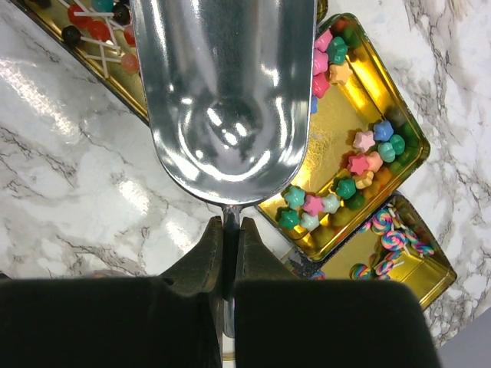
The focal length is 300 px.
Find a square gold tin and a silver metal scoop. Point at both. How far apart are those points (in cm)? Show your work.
Square gold tin: at (350, 107), depth ~ 32.2 cm
Silver metal scoop: at (225, 64), depth ~ 10.5 cm
Gap across the image ~ 12.5 cm
Depth gap = 32.2 - 10.5 = 21.7 cm
Distance = sqrt(gap across the image**2 + depth gap**2) = sqrt(12.5**2 + 21.7**2) = 25.0 cm
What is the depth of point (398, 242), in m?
0.377
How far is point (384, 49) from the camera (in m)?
0.314
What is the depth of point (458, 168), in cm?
39.2
